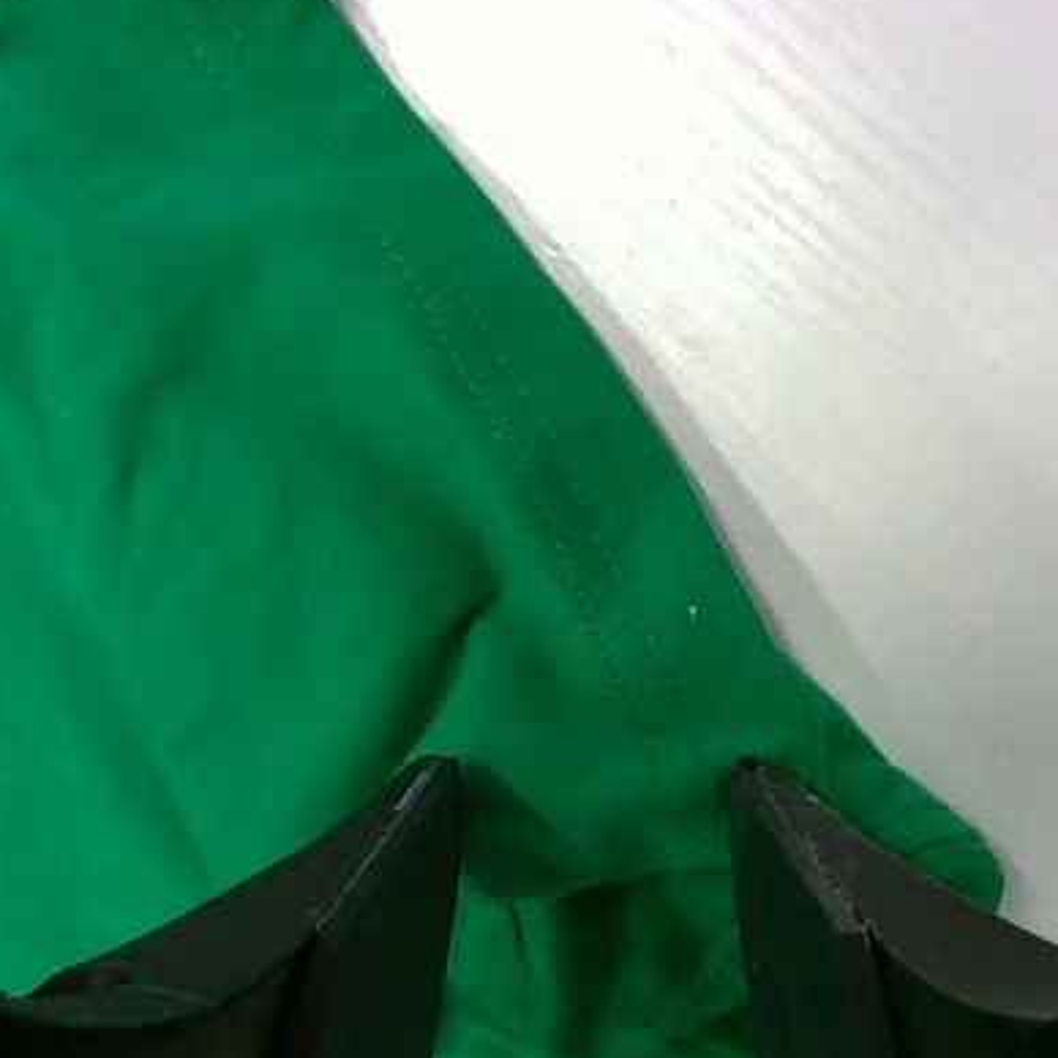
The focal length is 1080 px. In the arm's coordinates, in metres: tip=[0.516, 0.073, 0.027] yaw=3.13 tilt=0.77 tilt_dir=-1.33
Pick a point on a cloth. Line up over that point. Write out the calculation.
Cloth: pixel (192, 478)
Going straight down, the gripper lands at: (590, 781)
Offset right in the image ≈ -0.055 m
Offset up in the image ≈ 0.042 m
Image right, in the arm's axes = (cos(yaw), sin(yaw)) = (cos(3.13), sin(3.13)) = (-1.000, 0.012)
Image up, in the arm's axes = (-sin(yaw), cos(yaw)) = (-0.012, -1.000)
Move = offset right × image right + offset up × image up = -0.055 × (-1.000, 0.012) + 0.042 × (-0.012, -1.000) = (0.054, -0.043) m
Target = tip + move = (0.516, 0.073) + (0.054, -0.043) = (0.570, 0.030) m
Length of the move = √(0.054² + (-0.043)²) = 0.069 m
Lined up already (within 0.02 m)? 0.069 ≥ 0.02, so no
